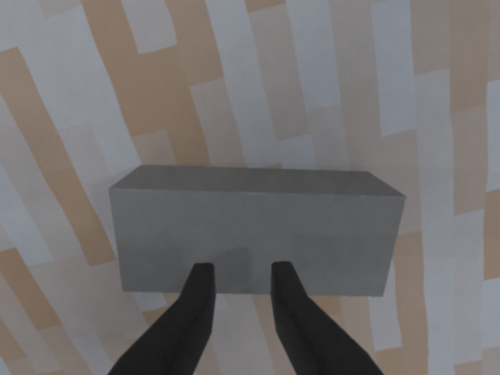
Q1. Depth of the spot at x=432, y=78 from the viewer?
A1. About 13.2 centimetres.

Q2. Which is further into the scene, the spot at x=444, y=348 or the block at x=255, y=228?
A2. The spot at x=444, y=348.

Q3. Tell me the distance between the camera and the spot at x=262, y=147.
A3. About 14.0 centimetres.

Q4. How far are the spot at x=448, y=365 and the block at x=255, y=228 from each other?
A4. About 18.0 centimetres.

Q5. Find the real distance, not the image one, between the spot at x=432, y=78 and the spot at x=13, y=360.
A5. About 28.5 centimetres.

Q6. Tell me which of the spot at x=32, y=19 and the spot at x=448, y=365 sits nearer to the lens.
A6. The spot at x=32, y=19.

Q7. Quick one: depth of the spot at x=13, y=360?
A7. About 18.0 centimetres.

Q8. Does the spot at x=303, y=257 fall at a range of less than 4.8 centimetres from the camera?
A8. No.

